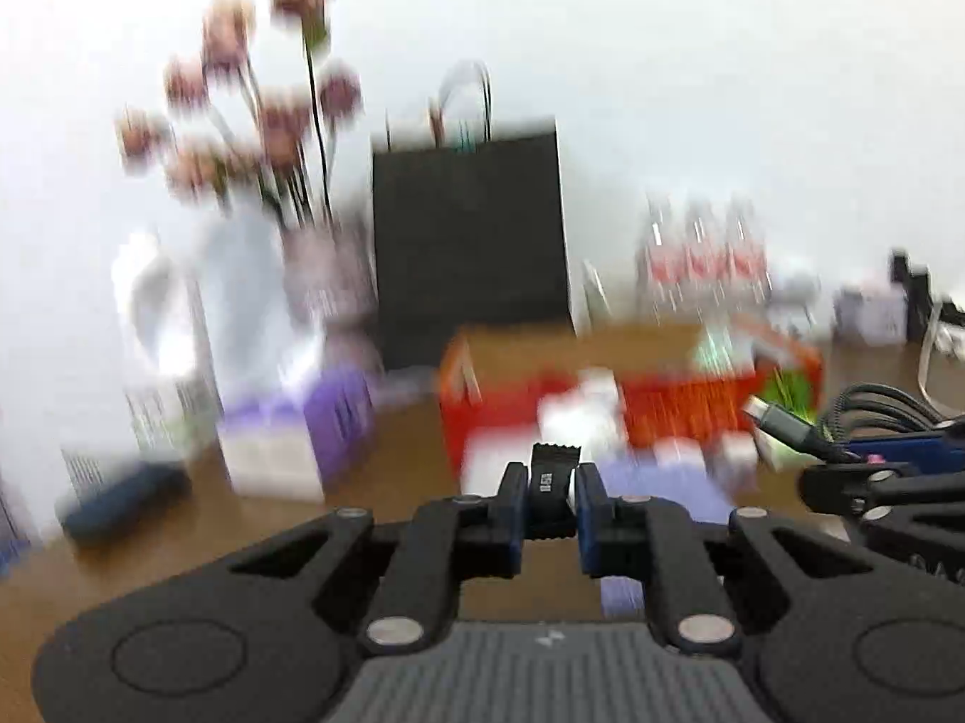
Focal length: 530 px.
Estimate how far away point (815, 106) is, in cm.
71.1
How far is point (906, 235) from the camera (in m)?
0.753
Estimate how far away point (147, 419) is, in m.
0.407
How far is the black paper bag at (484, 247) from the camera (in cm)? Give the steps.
Real size ≈ 24.4 cm
Opposite edges: (375, 256), (564, 241)
Size in the image = sqrt((564 - 375)^2 + (256 - 241)^2) = 190 px
Depth = focal length * real size / size in the image = 530 * 24.4 / 190 = 68.1 cm
